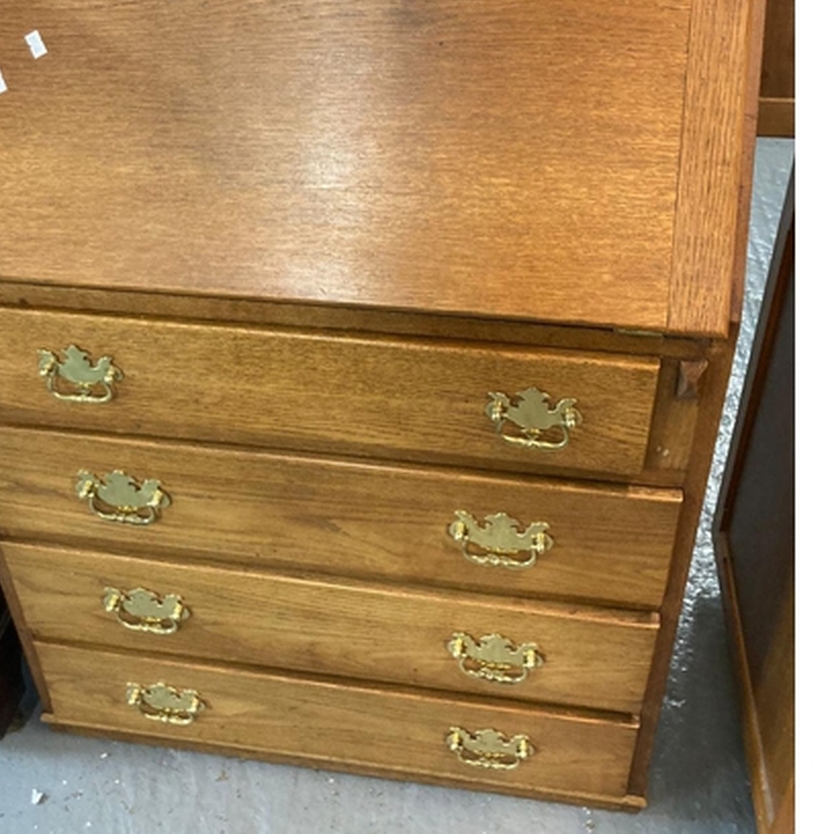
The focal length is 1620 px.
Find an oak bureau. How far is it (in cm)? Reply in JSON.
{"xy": [336, 285], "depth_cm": 144.8}
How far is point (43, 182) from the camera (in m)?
1.510
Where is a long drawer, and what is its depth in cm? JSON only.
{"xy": [332, 514], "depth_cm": 160.9}
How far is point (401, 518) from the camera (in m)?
1.596
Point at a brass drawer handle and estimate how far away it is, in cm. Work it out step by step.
Location: (499, 540)
Edge pixels: (448, 532), (550, 546)
Apparent size = √((550 - 448)² + (546 - 532)²) = 103 px
Real size ≈ 10.1 cm
Distance = focal length · real size / apparent size = 1620 · 10.1 / 103 = 158.9 cm
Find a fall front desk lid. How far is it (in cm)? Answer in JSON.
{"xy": [338, 82], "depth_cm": 148.0}
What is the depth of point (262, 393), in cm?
153.2
